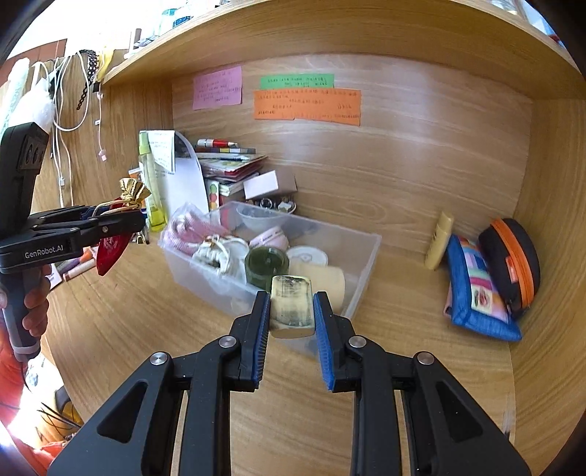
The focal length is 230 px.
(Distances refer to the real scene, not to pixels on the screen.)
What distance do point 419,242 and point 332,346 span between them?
374mm

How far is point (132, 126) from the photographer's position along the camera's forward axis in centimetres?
37.9

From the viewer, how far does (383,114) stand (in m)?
0.299

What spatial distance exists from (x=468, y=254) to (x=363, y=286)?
8.08 inches

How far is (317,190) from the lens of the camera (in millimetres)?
419

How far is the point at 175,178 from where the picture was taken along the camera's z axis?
39.7 centimetres

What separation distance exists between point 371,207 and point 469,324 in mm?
263

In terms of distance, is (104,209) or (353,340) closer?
(353,340)

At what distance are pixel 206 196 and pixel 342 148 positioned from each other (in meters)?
0.259

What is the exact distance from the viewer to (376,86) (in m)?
0.278

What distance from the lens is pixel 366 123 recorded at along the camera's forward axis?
32.0 centimetres

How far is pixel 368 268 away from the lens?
0.224 metres

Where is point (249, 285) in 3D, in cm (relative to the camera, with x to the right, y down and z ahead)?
(-3.6, 3.8, 20.4)

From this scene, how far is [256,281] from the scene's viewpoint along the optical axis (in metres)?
0.196

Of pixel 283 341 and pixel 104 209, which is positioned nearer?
pixel 104 209

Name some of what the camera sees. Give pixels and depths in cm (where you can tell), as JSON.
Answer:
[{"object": "white drawstring bag", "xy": [215, 252], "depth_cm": 24.8}, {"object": "white box", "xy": [267, 185], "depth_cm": 37.7}, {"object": "bin", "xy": [362, 270]}, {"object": "blue pouch", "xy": [477, 293], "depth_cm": 20.0}, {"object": "black-orange case", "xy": [513, 256]}, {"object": "beige roll", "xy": [325, 281], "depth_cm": 23.8}]

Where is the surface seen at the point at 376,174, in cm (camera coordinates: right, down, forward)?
(15.0, -11.9, 35.6)

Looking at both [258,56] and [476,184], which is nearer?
[476,184]
